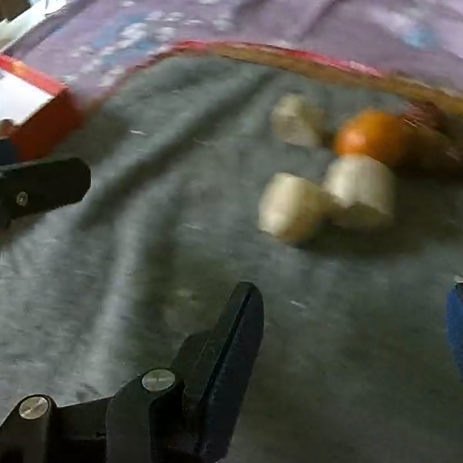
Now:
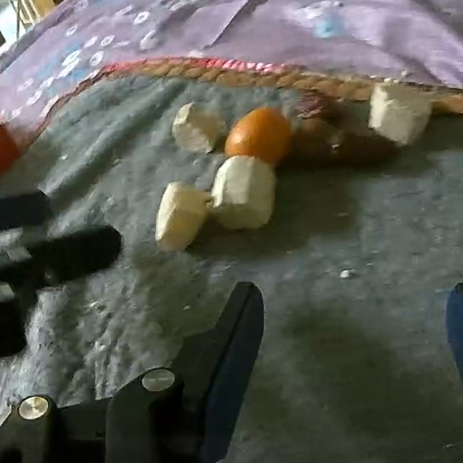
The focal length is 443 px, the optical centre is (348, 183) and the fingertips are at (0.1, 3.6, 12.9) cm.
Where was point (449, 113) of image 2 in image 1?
out of view
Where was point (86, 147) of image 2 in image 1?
[164, 124]
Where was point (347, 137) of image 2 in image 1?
out of view
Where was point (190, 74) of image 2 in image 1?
[282, 64]
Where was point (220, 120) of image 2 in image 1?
[323, 117]
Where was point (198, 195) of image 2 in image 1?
[315, 190]
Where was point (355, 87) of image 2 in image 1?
[456, 101]
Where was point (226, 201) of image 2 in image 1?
[352, 200]
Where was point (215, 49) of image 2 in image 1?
[306, 43]
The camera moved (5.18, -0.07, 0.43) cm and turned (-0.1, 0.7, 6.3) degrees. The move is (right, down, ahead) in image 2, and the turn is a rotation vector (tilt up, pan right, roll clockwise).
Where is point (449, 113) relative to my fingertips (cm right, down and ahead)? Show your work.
In image 1: out of view, so can't triangulate
Depth ≈ 22.5 cm
Right of the camera = (x − centre x) × depth ÷ focal length = (449 − 348) × 22.5 ÷ 443 = 5.1 cm
Down from the camera = (y − centre y) × depth ÷ focal length = (113 − 183) × 22.5 ÷ 443 = -3.6 cm
Offset = (right, down, depth) − fingertips = (5.1, -3.6, 22.5) − (0.1, 3.6, 12.9) = (5.0, -7.2, 9.6) cm
Between the fingers? no
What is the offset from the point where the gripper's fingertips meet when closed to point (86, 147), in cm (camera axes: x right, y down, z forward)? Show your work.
In image 1: (164, 124)
Lens distortion: too large to triangulate
Depth ≈ 26.2 cm
Right of the camera ≈ -17.8 cm
Down from the camera ≈ -2.4 cm
Offset = (right, down, depth) − fingertips = (-17.8, -2.4, 26.2) − (0.1, 3.6, 12.9) = (-17.9, -6.0, 13.3) cm
Between the fingers? no
